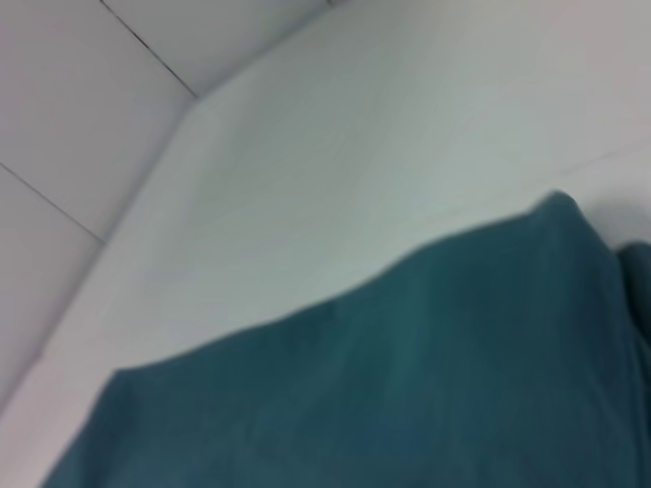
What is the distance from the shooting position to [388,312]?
1.385ft

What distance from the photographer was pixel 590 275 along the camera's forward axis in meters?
0.319

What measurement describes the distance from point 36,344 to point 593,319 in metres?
0.869

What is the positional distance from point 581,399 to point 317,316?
233 mm

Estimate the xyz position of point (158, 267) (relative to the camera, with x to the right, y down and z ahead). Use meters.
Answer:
(-0.226, 0.028, 0.807)

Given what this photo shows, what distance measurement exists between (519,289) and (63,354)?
69.8 centimetres

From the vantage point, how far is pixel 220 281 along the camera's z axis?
64.9 cm

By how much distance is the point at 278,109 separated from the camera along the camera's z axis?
87.7 centimetres

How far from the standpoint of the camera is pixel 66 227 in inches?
40.16

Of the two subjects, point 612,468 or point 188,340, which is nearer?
point 612,468

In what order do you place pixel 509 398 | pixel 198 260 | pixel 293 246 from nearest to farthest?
pixel 509 398 → pixel 293 246 → pixel 198 260

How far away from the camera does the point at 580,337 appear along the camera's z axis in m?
0.302

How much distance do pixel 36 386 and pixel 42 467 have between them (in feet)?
0.669

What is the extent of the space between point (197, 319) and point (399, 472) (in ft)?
1.137

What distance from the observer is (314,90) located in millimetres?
822

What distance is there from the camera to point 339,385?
0.410 metres

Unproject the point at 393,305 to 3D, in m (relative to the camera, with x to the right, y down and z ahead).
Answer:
(0.042, 0.041, 0.424)

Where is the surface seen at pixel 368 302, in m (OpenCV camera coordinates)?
(0.027, 0.041, 0.445)

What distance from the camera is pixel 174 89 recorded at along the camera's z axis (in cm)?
124.0

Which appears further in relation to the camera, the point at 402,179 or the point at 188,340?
the point at 188,340

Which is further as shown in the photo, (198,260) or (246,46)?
(246,46)

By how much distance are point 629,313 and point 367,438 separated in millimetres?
159

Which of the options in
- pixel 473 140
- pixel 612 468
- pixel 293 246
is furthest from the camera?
pixel 293 246
